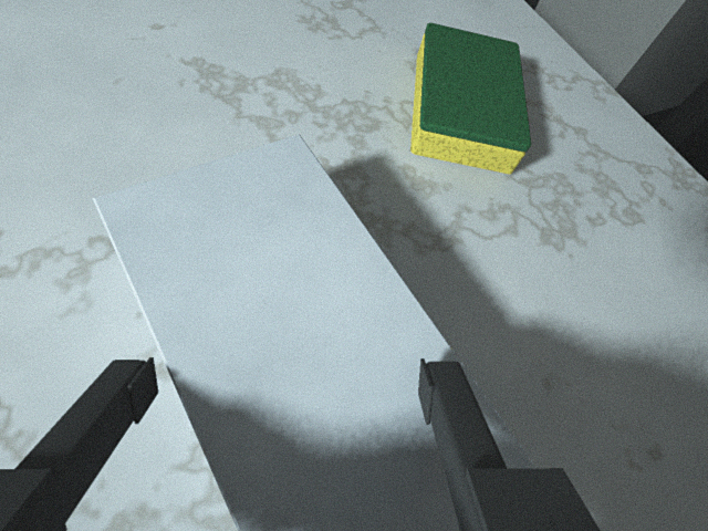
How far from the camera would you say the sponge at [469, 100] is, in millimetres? 264 millimetres
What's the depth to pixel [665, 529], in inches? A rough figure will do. 7 inches
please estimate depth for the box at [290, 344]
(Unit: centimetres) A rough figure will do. 15 centimetres
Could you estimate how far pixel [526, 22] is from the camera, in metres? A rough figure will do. 0.37 metres
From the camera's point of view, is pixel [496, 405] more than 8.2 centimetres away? yep
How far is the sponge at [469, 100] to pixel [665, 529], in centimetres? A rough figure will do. 23 centimetres
